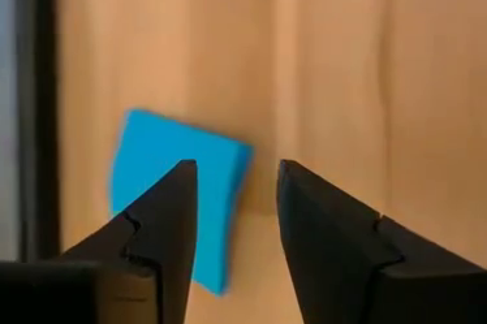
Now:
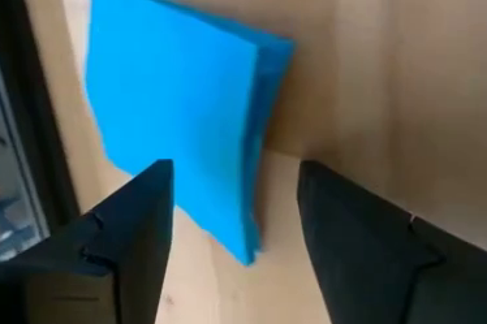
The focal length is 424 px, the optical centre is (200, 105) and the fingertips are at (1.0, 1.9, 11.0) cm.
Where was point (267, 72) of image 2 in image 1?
[243, 159]
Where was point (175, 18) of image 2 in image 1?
[184, 131]
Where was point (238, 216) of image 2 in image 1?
[220, 255]
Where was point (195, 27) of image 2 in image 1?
[198, 136]
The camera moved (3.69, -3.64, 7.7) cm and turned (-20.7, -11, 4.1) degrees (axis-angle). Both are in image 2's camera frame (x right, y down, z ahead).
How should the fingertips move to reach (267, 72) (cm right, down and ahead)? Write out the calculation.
Match in image 1: (243, 159)
Lens distortion: small
With the camera's turn undone = (243, 159) rotated by (20.7, 11, -4.1) degrees = (329, -4)
Shift in y = -4 − 72 = -76 px
Pixels from centre = -4 − 105 = -109 px
Depth = (focal length × move down − pixels from centre × move ahead) ÷ shift = (424 × (-3.64) − (-109) × 7.7) ÷ (-76) = (-1543.36 − (-839.3)) ÷ (-76) = -704.06 ÷ (-76) = 9.3 cm
Right of the camera = (x − centre x) × depth ÷ focal length = (267 − 200) × 9.3 ÷ 424 = 1.5 cm
Down from the camera = (y − centre y) × depth ÷ focal length = (72 − 105) × 9.3 ÷ 424 = -0.7 cm
Offset = (right, down, depth) − fingertips = (1.5, -0.7, 9.3) − (1.0, 1.9, 11.0) = (0.5, -2.6, -1.7) cm
Would closing now pinch that exact spot? no
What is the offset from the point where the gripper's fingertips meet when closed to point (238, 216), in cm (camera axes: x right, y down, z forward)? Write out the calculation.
Match in image 1: (220, 255)
Lens distortion: small
With the camera's turn undone = (220, 255) rotated by (20.7, 11, -4.1) degrees = (306, 93)
Shift in y = 93 − 216 = -123 px
Pixels from centre = 93 − 105 = -12 px
Depth = (focal length × move down − pixels from centre × move ahead) ÷ shift = (424 × (-3.64) − (-12) × 7.7) ÷ (-123) = (-1543.36 − (-92.4)) ÷ (-123) = -1450.96 ÷ (-123) = 11.8 cm
Right of the camera = (x − centre x) × depth ÷ focal length = (238 − 200) × 11.8 ÷ 424 = 1.1 cm
Down from the camera = (y − centre y) × depth ÷ focal length = (216 − 105) × 11.8 ÷ 424 = 3.1 cm
Offset = (right, down, depth) − fingertips = (1.1, 3.1, 11.8) − (1.0, 1.9, 11.0) = (0.1, 1.2, 0.8) cm
Would closing now pinch that exact spot? maybe
